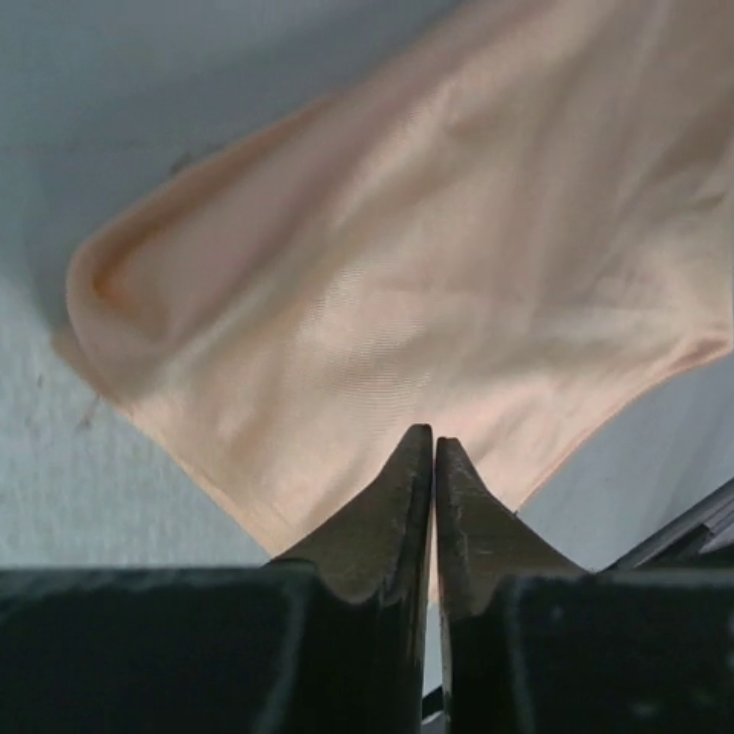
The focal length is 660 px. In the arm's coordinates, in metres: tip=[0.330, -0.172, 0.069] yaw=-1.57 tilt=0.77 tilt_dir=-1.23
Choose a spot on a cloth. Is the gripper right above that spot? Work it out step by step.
Cloth: at (441, 259)
Where the gripper would land: (290, 341)
Error right in the picture ≈ 0.056 m
Error up in the picture ≈ 0.006 m
Picture right, in the arm's axes = (cos(yaw), sin(yaw)) = (cos(-1.57), sin(-1.57)) = (0.001, -1.000)
Picture up, in the arm's axes = (-sin(yaw), cos(yaw)) = (1.000, 0.001)
Move = error right · picture right + error up · picture up = 0.056 · (0.001, -1.000) + 0.006 · (1.000, 0.001) = (0.006, -0.056) m
Goal = tip + move = (0.330, -0.172) + (0.006, -0.056) = (0.336, -0.228) m
Length of the move = √(0.006² + (-0.056)²) = 0.056 m
Lined up (within 0.02 m)? 0.056 ≥ 0.02, so no
